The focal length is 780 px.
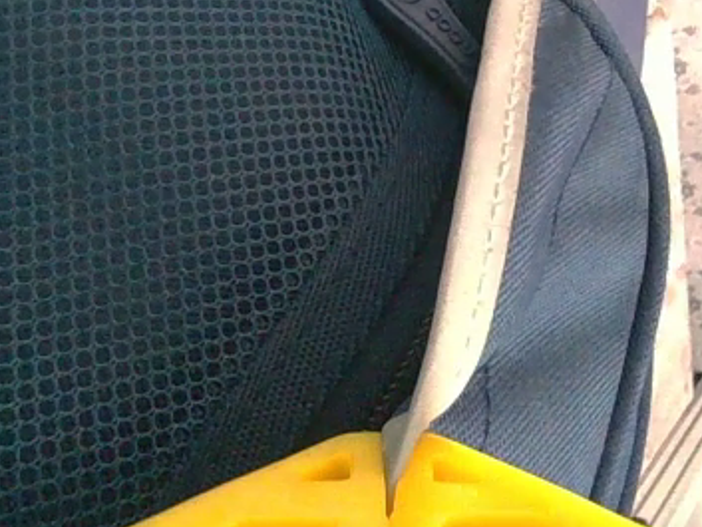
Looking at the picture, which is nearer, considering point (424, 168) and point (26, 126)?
point (26, 126)

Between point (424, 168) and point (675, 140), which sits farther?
point (675, 140)

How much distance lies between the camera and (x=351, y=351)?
0.12 meters

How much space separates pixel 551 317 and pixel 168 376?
6.3 cm

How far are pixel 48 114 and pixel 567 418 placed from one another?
0.313ft

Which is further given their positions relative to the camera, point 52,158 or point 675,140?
point 675,140

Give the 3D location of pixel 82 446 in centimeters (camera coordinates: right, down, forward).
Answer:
(-3.3, 2.2, 9.9)

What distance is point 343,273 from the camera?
120 millimetres

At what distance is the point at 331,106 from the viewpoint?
0.401 feet

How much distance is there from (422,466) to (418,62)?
0.08m

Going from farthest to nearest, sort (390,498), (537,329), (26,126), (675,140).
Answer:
1. (675,140)
2. (537,329)
3. (26,126)
4. (390,498)

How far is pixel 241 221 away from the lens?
11.4 cm

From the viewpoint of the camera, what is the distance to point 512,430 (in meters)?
0.12

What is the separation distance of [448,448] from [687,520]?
75.1 cm

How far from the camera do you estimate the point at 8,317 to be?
0.10m

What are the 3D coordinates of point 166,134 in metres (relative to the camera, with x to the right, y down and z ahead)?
(-0.026, -0.018, 0.110)

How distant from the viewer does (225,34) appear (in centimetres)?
11.6

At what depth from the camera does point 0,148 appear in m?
0.10

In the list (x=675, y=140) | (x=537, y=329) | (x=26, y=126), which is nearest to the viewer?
(x=26, y=126)

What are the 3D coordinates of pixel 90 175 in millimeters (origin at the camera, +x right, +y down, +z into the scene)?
(-35, -12, 104)

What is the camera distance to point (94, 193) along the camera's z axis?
10.5cm

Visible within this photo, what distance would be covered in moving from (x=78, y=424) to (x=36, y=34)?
5.2 centimetres

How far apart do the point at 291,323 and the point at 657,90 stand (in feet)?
1.92
